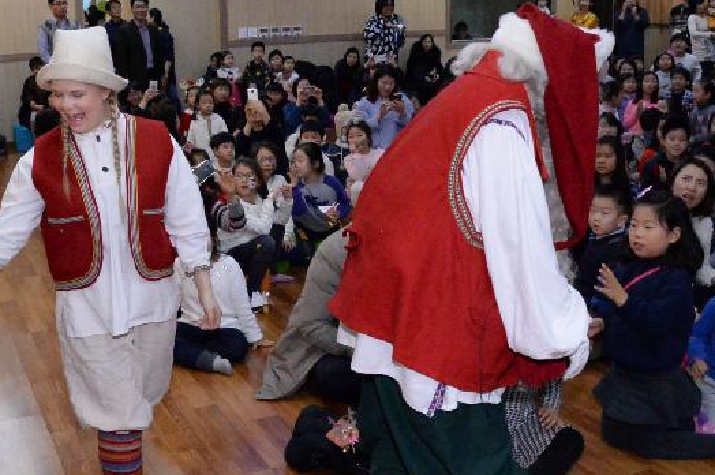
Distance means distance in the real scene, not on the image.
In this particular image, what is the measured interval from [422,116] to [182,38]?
947cm

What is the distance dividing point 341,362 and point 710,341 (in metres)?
1.31

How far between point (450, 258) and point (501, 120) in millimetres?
325

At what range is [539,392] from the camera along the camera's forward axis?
2.97 meters

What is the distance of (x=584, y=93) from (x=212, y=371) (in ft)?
7.72

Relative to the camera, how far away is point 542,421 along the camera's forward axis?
117 inches

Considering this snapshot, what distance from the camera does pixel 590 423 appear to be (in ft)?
12.0

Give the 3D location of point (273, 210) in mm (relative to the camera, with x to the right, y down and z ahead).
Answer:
(-442, -140, 5081)

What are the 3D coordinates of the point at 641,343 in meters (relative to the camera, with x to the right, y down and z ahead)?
(0.95, 0.35, 3.37)

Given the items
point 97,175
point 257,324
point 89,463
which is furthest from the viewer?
point 257,324

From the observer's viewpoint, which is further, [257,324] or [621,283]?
[257,324]

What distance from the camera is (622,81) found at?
8.81 meters

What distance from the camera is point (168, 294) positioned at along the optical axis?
8.55 ft

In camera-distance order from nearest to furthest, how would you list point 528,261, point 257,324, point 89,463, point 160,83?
point 528,261, point 89,463, point 257,324, point 160,83

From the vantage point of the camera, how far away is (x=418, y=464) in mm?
2399

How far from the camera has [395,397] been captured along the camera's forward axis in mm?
2397

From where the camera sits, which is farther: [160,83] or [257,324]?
[160,83]

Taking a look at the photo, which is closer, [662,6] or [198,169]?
[198,169]

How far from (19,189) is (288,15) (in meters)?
9.41

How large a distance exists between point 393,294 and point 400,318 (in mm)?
62

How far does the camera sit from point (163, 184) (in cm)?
253

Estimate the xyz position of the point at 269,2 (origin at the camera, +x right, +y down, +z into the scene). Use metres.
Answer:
(-1.04, -2.80, 11.40)

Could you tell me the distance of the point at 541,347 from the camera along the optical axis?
6.98 ft
